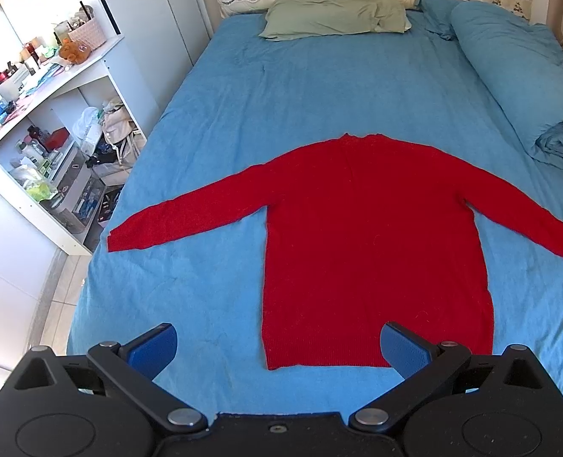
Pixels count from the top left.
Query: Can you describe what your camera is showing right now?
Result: A red long-sleeved top is spread out flat on a bed with blue bedding, next to a cluttered white shelf unit, with my black gripper at the bottom of the view.
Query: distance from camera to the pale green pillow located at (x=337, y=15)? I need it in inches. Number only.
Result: 45
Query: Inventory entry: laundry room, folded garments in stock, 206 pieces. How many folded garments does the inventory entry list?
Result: The entry lists 206 pieces.
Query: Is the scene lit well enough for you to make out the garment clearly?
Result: Yes, the light is bright and even enough to see it clearly.
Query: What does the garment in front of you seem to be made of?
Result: It seems to be made of a fine knitted fabric.
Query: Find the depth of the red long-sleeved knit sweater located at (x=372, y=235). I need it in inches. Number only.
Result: 24
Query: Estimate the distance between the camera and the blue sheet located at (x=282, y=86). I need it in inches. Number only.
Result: 39
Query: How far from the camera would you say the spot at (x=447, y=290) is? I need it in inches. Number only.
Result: 20
